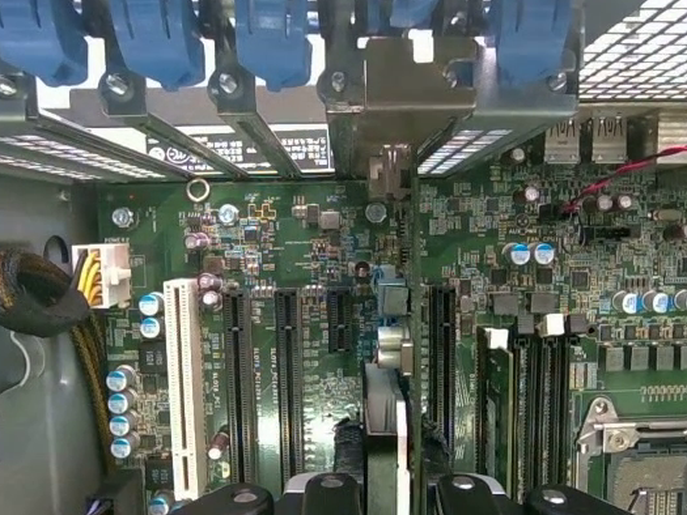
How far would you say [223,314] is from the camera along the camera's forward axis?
20.6 cm

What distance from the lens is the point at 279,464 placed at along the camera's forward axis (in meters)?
0.209

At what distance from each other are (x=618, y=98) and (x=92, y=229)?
197mm

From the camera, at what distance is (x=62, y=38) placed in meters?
0.086

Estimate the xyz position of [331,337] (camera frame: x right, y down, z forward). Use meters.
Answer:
(-0.005, 0.032, 0.206)

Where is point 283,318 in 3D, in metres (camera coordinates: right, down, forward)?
(-0.024, 0.025, 0.207)

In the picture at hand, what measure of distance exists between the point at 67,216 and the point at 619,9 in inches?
7.41

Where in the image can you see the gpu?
[386, 445]

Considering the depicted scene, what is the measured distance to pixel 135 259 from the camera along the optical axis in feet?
0.676

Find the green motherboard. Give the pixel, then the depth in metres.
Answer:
(293, 263), 0.207 metres

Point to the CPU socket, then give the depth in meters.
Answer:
(668, 452), 0.207 meters

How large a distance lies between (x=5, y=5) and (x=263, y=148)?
0.065 metres

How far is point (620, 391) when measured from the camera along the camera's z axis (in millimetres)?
207

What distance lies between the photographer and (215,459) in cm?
20.0

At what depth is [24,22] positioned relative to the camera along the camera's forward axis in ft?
0.273

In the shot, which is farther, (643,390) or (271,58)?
(643,390)

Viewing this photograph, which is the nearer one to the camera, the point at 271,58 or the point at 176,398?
the point at 271,58

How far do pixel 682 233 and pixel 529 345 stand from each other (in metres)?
0.075

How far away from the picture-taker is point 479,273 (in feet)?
0.676

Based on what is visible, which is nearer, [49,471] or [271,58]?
[271,58]
